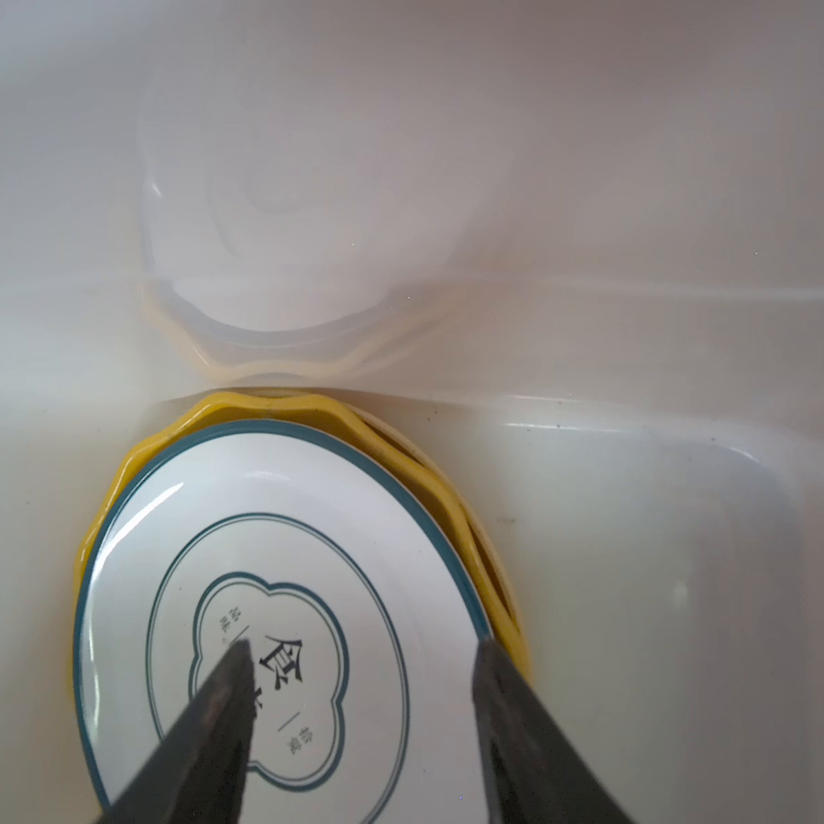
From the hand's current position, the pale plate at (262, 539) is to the left.
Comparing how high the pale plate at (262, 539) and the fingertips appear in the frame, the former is higher.
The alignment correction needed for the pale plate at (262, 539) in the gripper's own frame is 4 cm left and 4 cm down.
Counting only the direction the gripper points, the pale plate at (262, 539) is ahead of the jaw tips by 8 cm.
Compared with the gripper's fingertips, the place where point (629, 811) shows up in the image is lower.
